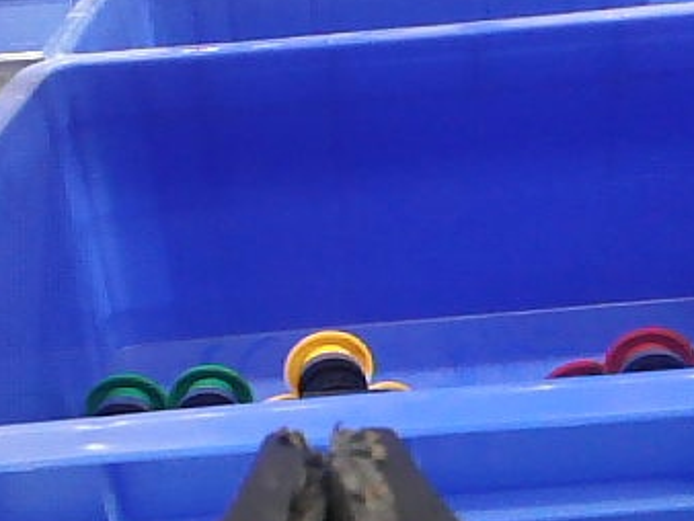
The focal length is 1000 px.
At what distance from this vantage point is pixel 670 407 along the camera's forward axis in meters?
0.204

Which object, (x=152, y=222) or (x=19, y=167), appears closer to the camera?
(x=19, y=167)

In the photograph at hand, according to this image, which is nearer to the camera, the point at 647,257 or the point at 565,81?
the point at 565,81

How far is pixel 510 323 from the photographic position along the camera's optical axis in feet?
1.786

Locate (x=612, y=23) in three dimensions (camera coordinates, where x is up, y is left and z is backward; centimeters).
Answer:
(11.3, -12.6, -48.5)

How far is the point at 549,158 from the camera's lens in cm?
51.4

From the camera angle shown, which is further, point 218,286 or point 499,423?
point 218,286

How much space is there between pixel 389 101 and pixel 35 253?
184mm

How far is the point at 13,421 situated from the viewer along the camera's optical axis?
36.6 cm

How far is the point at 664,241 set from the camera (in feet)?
1.769

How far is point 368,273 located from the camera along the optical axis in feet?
1.757

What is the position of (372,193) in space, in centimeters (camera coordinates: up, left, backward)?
(3.4, -1.3, -51.5)

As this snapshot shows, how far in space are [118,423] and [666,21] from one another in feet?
1.223

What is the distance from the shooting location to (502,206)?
523 mm

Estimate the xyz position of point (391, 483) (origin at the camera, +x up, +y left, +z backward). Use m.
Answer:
(-0.022, -0.004, -0.100)

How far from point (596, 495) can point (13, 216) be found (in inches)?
10.28

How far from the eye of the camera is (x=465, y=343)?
20.80 inches

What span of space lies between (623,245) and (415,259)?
0.110m

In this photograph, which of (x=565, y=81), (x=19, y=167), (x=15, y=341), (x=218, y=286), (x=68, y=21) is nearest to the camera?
(x=15, y=341)

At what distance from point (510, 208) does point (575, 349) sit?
0.080 meters

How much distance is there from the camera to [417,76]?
48.9 centimetres

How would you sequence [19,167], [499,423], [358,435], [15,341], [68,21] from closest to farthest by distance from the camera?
[358,435] → [499,423] → [15,341] → [19,167] → [68,21]

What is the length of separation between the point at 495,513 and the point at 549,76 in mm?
318
